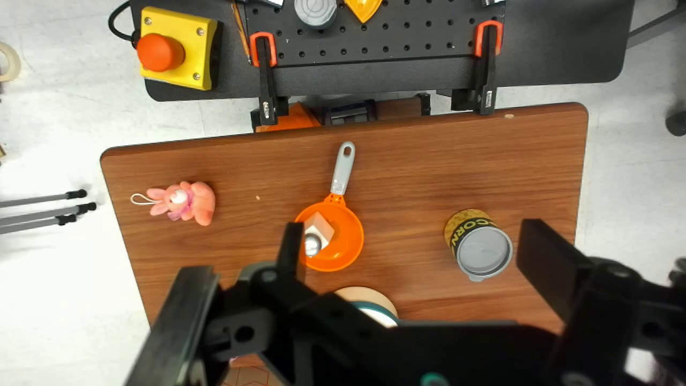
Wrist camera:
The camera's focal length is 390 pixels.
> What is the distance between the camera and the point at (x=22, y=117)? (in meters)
1.210
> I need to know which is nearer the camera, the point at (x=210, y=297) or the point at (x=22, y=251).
point at (x=210, y=297)
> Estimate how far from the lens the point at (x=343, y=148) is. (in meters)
0.451
